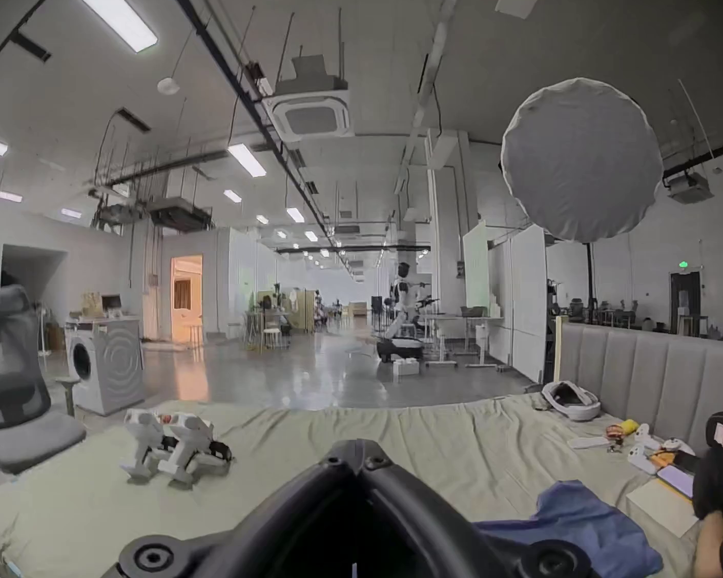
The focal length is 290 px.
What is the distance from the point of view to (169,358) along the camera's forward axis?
4.644 m

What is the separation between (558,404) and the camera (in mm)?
930

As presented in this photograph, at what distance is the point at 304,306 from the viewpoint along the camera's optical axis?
7.549 m

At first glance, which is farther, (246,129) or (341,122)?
(246,129)

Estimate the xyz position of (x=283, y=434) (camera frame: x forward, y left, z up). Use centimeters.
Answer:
(90.6, 27.3, -50.3)

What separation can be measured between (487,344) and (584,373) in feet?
12.818

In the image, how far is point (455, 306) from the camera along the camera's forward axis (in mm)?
6074

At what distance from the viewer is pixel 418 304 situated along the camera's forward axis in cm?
440.6

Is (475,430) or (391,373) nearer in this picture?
(475,430)

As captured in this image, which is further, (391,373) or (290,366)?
(290,366)

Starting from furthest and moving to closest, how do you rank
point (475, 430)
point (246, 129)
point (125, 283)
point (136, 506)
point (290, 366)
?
point (125, 283)
point (246, 129)
point (290, 366)
point (475, 430)
point (136, 506)

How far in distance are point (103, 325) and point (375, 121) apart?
6.528m

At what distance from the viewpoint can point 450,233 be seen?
20.915 ft

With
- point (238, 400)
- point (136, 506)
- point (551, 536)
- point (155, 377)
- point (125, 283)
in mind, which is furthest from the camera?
point (125, 283)

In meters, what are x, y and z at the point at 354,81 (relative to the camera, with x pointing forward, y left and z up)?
(4.795, 0.110, 4.057)

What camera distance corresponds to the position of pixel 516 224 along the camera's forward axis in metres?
6.798

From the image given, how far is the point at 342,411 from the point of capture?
1137mm

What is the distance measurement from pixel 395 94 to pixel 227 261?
219.22 inches

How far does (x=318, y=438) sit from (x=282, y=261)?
765.2 cm

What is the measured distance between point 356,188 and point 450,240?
367.9cm

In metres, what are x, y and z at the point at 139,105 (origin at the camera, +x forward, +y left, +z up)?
(4.069, 4.487, 3.945)

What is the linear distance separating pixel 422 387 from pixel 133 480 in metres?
3.011

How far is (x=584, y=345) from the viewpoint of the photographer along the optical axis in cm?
102.7
